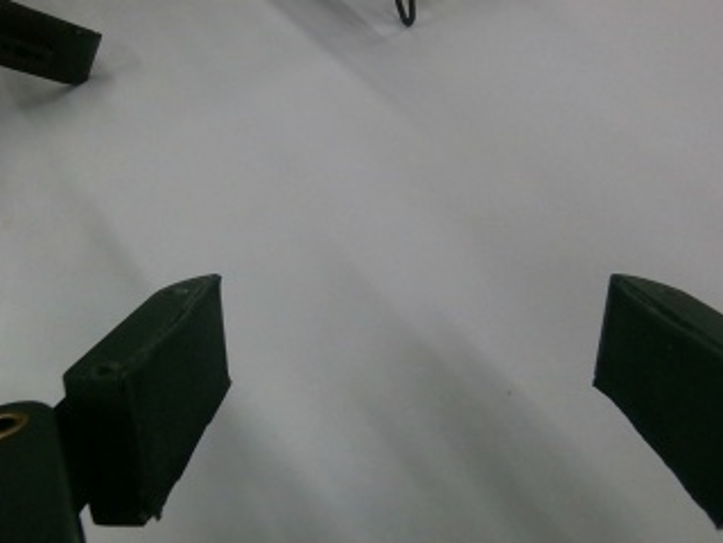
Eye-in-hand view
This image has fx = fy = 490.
ok so pixel 111,240 and pixel 588,403, which one is further away from the camera in this shot
Answer in a sentence.
Answer:
For pixel 111,240 versus pixel 588,403, the deeper object is pixel 111,240.
Report the depth value at pixel 134,191. Answer in a sentence.
Answer:
The z-distance from the camera to pixel 134,191 is 18.4 cm.
Guess how far pixel 660,218 is from the lens. Answer in a sentence.
Answer:
The range from the camera to pixel 660,218 is 15.9 cm.
what is distance of pixel 184,492 to the camera
Answer in a sentence.
Answer:
Pixel 184,492 lies at roughly 13.4 cm from the camera.
